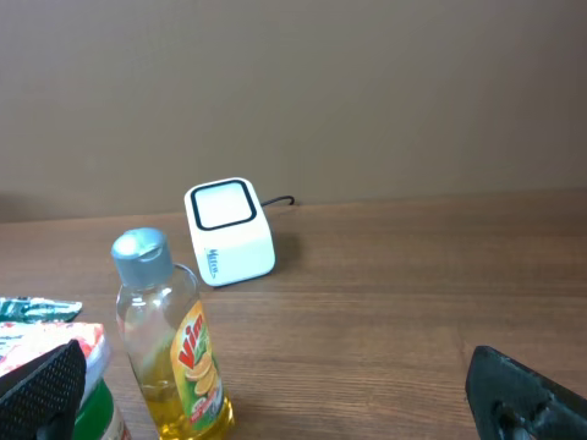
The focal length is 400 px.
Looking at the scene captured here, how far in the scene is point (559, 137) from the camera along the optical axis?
55.4 cm

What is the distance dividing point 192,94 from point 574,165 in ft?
1.826

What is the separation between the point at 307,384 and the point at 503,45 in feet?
1.557

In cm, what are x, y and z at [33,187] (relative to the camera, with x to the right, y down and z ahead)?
(-47.5, -5.9, 69.9)

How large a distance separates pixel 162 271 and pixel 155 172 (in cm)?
46.9

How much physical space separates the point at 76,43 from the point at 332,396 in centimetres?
59.2

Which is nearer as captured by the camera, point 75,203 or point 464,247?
point 464,247

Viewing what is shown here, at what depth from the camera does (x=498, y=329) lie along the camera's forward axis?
35.3 centimetres

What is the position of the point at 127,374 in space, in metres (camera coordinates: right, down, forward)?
(-0.150, 0.140, 0.350)

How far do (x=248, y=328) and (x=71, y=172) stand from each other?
48.5cm

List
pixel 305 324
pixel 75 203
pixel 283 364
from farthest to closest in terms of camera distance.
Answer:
pixel 75 203 → pixel 305 324 → pixel 283 364

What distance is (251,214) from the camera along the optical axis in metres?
0.471

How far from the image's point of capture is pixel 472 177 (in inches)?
23.43

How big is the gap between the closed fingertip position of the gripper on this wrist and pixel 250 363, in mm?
273

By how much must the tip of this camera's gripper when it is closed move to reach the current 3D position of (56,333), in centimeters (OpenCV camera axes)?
(-14.2, 3.5, 14.3)

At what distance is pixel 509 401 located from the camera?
80 mm

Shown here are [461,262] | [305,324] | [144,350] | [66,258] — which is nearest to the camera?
[144,350]

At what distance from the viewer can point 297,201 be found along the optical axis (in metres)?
0.648

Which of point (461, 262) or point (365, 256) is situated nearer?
point (461, 262)

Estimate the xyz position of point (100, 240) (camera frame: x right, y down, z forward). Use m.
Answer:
(-0.308, 0.032, 0.619)

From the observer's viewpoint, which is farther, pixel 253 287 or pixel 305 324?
pixel 253 287

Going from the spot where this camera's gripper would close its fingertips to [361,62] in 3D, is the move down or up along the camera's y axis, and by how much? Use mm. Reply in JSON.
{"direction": "up", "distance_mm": 247}

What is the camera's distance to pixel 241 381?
330 mm

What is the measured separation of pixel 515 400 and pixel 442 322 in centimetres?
31.2

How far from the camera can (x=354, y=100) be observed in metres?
0.563

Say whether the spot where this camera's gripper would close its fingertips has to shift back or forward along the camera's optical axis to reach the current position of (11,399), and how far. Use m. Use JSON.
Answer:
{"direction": "back", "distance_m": 0.028}

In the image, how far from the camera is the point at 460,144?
57.5 centimetres
